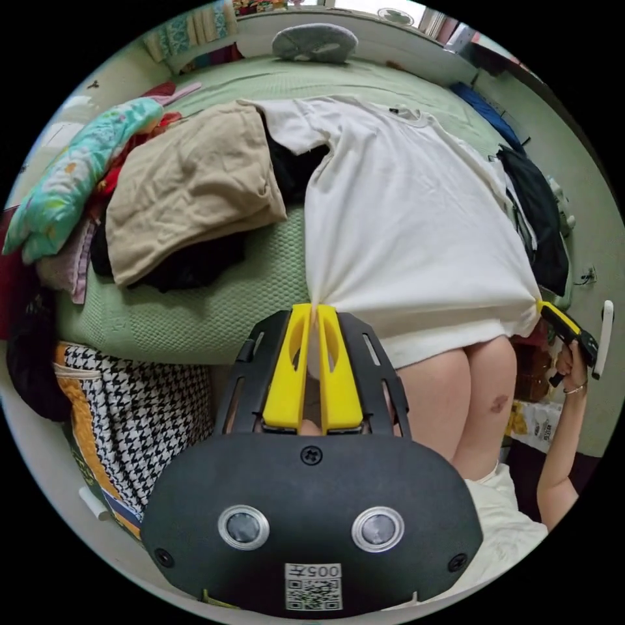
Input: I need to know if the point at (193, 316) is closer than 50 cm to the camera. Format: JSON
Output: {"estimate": true}
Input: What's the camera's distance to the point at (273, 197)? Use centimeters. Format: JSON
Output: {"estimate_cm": 21.4}
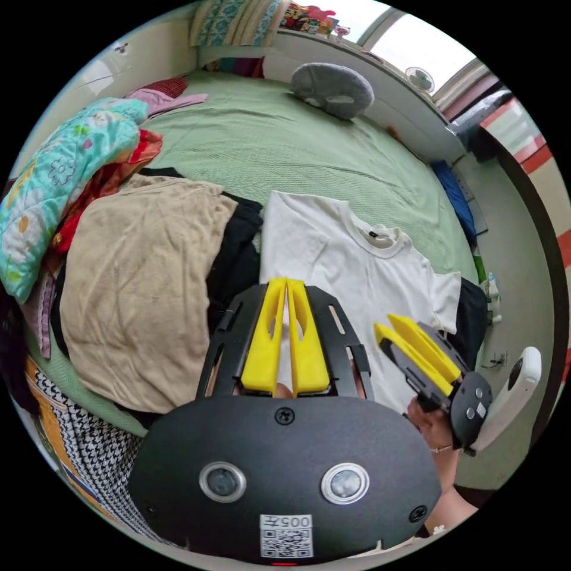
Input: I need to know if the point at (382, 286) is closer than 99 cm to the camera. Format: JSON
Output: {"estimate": true}
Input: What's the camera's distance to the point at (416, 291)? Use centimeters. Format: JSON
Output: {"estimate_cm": 44.4}
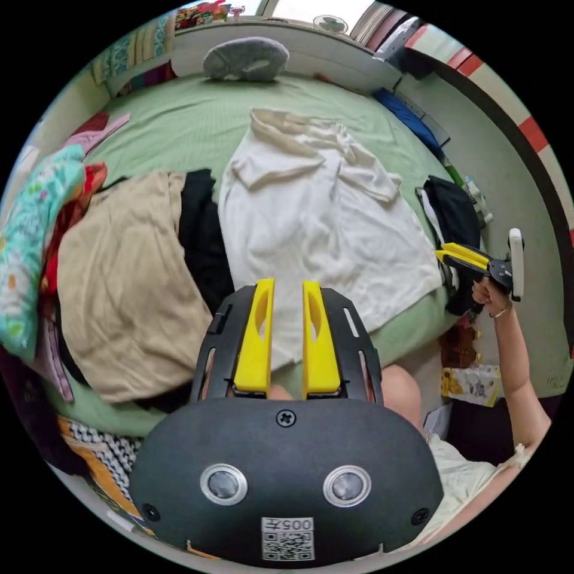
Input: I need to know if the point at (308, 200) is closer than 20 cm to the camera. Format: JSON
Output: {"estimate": false}
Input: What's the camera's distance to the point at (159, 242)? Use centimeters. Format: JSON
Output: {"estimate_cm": 18.6}
